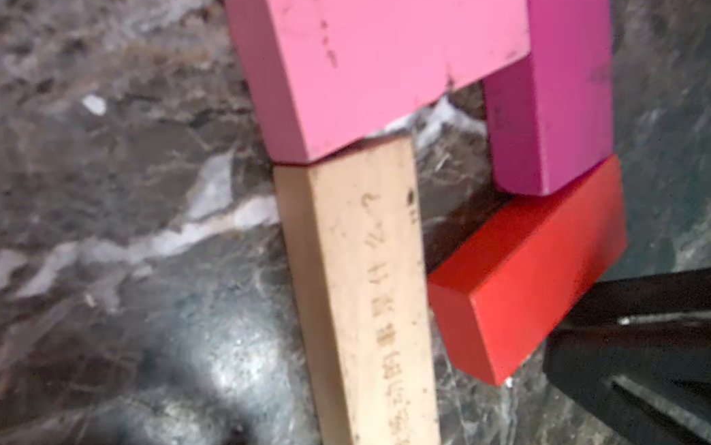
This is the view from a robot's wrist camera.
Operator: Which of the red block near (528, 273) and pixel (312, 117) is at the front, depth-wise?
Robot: Pixel (312, 117).
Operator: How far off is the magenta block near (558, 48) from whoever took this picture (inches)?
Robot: 4.7 inches.
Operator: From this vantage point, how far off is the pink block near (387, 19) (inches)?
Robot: 3.4 inches.
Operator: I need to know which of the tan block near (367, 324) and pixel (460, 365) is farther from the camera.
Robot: Pixel (460, 365).
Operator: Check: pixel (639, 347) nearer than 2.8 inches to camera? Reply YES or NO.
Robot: NO.
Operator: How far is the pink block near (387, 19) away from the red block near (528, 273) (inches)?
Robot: 2.7 inches.
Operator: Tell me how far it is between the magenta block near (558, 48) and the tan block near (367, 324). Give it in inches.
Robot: 2.9 inches.
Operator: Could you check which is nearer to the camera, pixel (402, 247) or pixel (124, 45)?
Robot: Pixel (124, 45).
